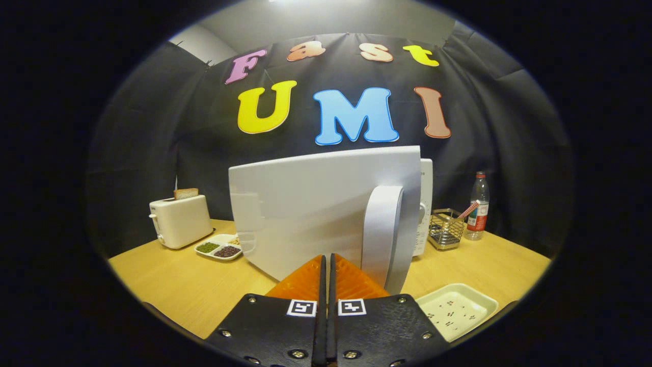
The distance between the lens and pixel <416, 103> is 22.5 in.
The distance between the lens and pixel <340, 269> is 4.5 in.
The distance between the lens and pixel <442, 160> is 22.7 in.
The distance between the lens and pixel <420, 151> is 23.9 in.
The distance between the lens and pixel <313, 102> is 24.6 in.
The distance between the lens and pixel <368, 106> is 23.6 in.
